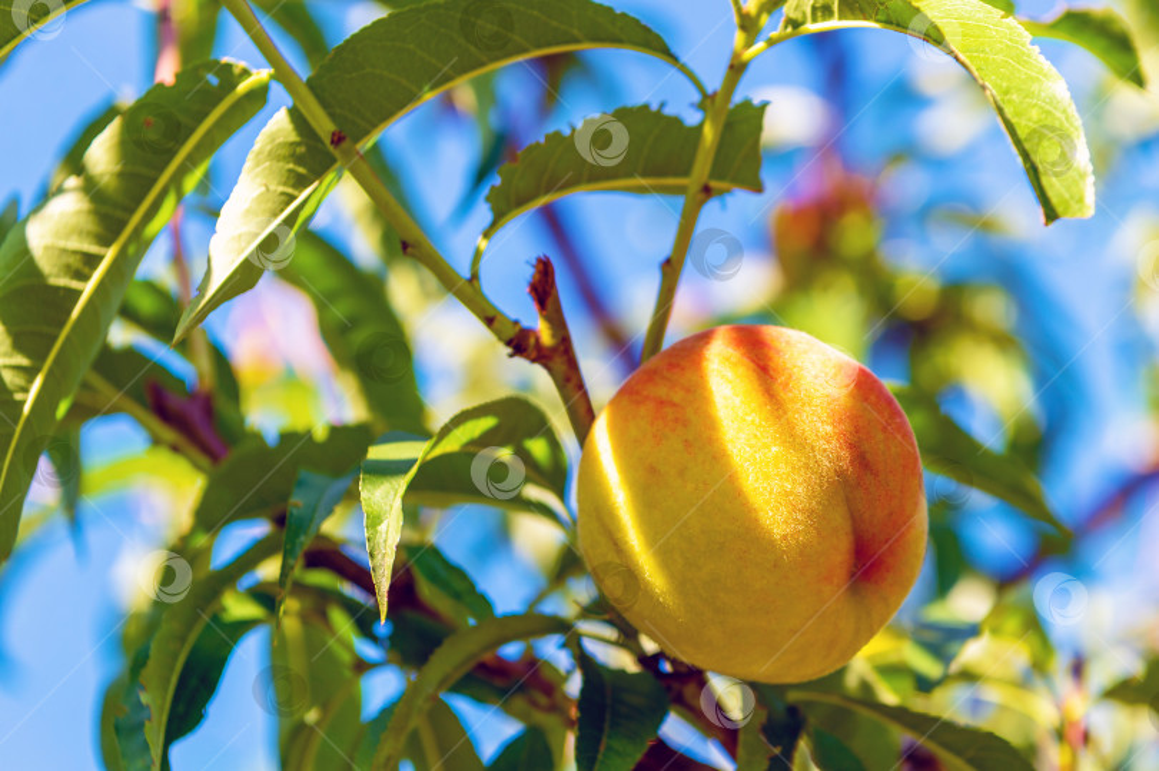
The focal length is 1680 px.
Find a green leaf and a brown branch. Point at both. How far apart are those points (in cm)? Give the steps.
Green leaf: pixel (626, 159), depth ≈ 36.4 cm
Brown branch: pixel (554, 348), depth ≈ 34.0 cm
Gap across the image ≈ 4.4 cm
Depth gap = 36.4 - 34.0 = 2.4 cm
Total distance = √(gap across the image² + depth gap²) = √(4.4² + 2.4²) = 5.0 cm
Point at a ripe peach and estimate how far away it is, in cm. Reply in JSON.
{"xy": [753, 504], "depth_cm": 30.9}
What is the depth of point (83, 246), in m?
0.347
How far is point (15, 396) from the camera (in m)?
0.338
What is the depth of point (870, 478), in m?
0.321
